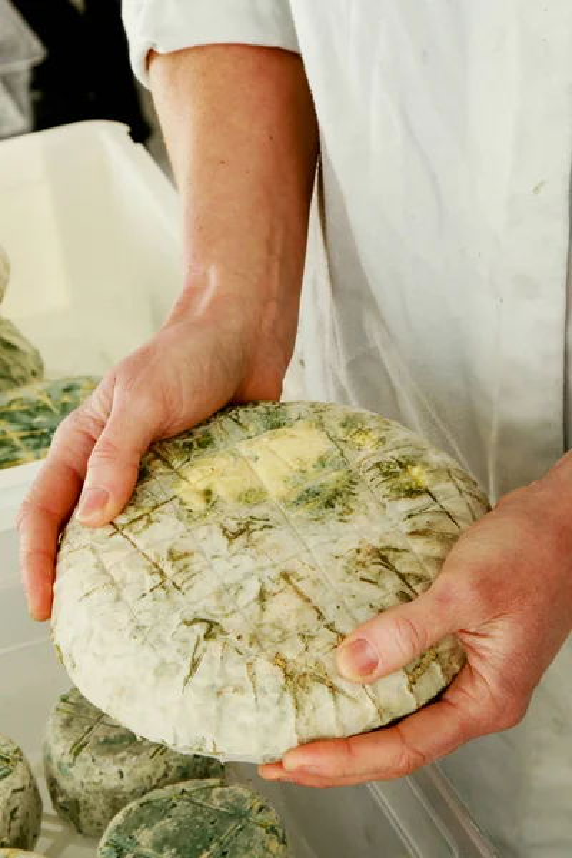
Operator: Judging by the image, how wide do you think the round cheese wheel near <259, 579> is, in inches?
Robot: approx. 8.3 in
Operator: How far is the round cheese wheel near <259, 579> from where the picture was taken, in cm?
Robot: approx. 76.9 cm
